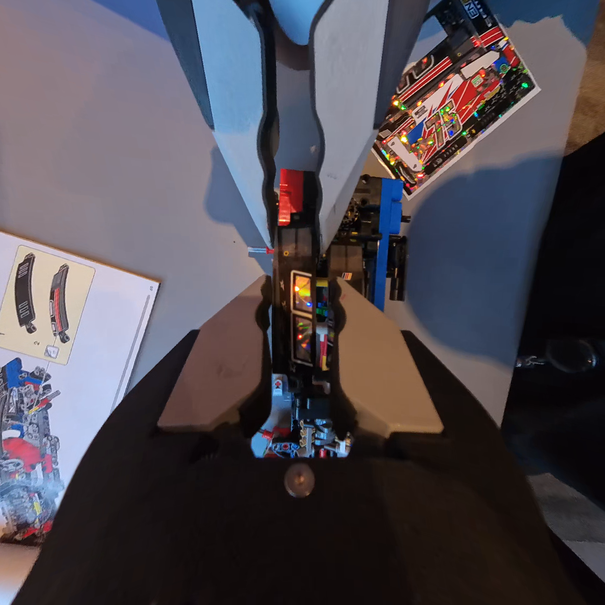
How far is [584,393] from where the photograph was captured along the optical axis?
20.0 centimetres

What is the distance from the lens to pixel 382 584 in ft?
0.125

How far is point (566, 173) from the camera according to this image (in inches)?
9.65

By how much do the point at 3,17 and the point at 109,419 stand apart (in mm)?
323

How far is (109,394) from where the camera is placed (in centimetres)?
21.6

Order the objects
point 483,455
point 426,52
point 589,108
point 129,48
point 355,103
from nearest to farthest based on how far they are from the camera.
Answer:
point 483,455 → point 355,103 → point 129,48 → point 426,52 → point 589,108

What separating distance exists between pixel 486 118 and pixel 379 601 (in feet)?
1.076

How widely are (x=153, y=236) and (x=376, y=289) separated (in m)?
0.186

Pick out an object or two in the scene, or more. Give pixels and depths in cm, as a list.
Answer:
- shiny sticker sheet (458, 108): 22.9 cm
- grey table (98, 147): 20.3 cm
- open instruction booklet (82, 327): 21.0 cm

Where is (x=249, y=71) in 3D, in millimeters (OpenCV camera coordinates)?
(-21, -90, 99)

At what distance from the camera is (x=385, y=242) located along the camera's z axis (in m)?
0.183

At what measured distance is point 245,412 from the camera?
6.8 cm

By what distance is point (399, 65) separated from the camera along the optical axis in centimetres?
9.1

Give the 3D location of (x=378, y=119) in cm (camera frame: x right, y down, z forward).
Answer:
(3.1, -7.4, 10.2)

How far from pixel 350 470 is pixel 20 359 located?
0.936 ft

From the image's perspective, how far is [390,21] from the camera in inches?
3.35

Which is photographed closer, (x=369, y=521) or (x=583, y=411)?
(x=369, y=521)
